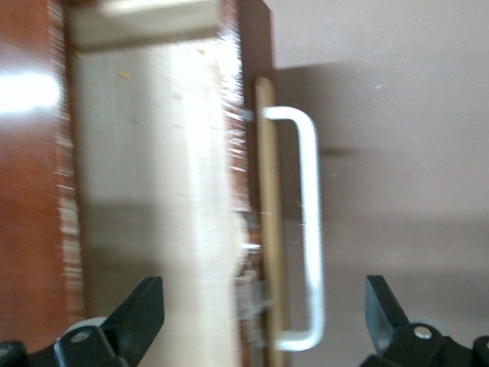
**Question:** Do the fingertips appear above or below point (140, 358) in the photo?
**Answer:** above

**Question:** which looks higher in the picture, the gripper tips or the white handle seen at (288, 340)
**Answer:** the gripper tips

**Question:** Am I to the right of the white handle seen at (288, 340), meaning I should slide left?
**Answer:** no

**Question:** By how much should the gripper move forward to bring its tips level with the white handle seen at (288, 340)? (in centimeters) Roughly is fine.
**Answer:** 7

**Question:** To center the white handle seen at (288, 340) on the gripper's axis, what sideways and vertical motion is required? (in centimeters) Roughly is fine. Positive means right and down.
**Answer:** 1, 7

